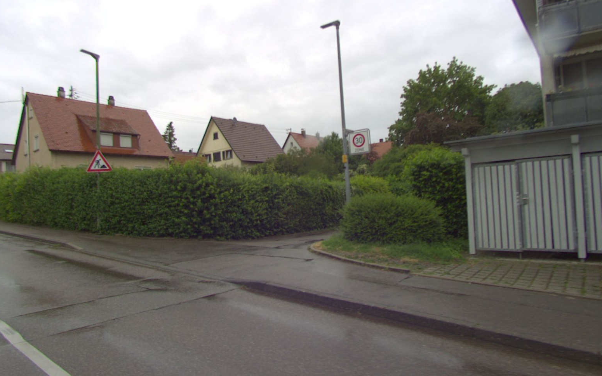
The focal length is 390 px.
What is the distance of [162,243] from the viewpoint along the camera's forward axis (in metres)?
12.2

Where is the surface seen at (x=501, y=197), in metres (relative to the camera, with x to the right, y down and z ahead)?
(3.81, 0.17, 7.53)

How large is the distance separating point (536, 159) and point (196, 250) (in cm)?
992

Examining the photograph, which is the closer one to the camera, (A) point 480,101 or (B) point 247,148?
(A) point 480,101

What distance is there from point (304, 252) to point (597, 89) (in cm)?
1127

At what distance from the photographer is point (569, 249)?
686 cm

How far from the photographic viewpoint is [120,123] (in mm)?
35252

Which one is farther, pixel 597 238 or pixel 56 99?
pixel 56 99

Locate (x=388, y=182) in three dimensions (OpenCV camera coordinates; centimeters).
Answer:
(528, -30, 2377)

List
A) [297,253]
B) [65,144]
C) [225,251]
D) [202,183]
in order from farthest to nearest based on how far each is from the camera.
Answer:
[65,144] > [297,253] > [225,251] > [202,183]

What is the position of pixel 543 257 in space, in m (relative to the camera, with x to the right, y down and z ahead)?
(4.38, 1.22, 7.24)

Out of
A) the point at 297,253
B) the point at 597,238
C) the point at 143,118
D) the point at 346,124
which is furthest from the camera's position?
the point at 143,118

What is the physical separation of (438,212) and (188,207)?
782 centimetres

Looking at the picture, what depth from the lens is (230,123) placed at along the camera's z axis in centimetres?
4833

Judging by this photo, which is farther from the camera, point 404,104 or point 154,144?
point 404,104

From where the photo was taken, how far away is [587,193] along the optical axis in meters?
6.60

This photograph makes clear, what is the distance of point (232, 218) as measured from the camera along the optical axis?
13.6 m

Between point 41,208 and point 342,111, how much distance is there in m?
13.4

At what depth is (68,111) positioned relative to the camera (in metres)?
32.5

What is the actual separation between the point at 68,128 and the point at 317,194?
24.4 metres

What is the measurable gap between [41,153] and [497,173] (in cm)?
3249

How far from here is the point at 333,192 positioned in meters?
18.5

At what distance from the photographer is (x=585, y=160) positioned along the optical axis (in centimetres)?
669
